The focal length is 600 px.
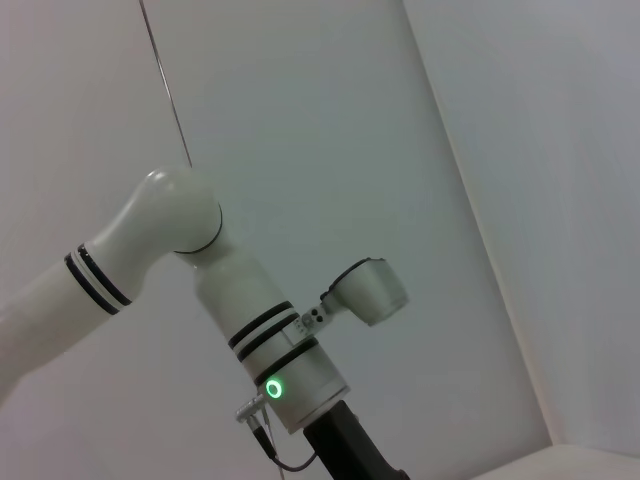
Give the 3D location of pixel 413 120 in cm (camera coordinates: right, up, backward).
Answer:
(12.6, 17.6, -88.2)

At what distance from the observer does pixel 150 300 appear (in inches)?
30.28

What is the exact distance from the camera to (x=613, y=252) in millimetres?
697

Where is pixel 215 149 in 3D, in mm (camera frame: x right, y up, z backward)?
(-149, 123, -809)

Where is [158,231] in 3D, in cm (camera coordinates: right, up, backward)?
(-11.9, 0.7, -43.0)

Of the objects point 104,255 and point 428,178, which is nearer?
point 104,255

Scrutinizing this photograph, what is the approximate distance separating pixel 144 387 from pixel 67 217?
231 mm

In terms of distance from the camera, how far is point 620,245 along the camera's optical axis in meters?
0.686

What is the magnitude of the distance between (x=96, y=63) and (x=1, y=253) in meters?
0.264

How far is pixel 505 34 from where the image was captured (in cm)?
77.6

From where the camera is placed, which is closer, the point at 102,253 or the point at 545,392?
the point at 102,253

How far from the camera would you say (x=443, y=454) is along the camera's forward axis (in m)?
0.843

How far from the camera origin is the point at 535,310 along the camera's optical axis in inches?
33.12

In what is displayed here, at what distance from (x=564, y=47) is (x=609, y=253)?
0.795ft

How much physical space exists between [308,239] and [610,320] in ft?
1.272

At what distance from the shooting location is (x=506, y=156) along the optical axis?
2.708 feet

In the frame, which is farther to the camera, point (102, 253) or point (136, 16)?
point (136, 16)

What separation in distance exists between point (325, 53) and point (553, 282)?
441 millimetres

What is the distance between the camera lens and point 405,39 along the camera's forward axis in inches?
35.01

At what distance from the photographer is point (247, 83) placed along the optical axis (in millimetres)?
827

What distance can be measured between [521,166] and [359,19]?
31.2 cm
